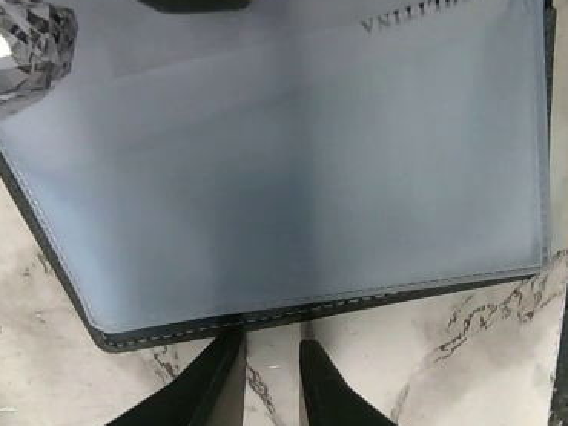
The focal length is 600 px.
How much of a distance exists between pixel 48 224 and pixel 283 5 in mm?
61

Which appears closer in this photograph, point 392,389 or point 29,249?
point 29,249

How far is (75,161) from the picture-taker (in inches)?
4.32

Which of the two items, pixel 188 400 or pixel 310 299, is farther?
pixel 310 299

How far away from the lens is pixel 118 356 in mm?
150

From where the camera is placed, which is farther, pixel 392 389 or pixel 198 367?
pixel 392 389

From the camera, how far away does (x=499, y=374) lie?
0.15m

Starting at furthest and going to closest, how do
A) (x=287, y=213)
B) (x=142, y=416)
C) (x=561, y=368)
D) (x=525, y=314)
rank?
1. (x=561, y=368)
2. (x=525, y=314)
3. (x=287, y=213)
4. (x=142, y=416)

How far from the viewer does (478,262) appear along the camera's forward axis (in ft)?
0.39

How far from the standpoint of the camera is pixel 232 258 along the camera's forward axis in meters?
0.12

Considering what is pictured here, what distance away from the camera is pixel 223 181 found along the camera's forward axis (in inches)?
4.38

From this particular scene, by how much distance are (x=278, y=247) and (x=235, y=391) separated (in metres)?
0.03

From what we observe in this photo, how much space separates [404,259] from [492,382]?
0.201 ft

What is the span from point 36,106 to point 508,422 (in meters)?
0.14

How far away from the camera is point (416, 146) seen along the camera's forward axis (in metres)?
0.11

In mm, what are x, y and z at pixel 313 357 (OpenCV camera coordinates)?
(6, 30, 121)

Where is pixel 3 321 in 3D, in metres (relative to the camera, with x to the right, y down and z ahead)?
(-0.068, 0.026, 0.143)

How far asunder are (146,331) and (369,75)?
7.1 centimetres

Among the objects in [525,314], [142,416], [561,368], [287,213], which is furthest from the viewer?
[561,368]

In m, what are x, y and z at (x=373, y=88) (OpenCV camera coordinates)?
(0.015, -0.021, 0.104)

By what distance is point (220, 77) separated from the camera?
102 millimetres

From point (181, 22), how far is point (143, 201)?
34mm

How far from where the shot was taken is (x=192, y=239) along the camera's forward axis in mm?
117
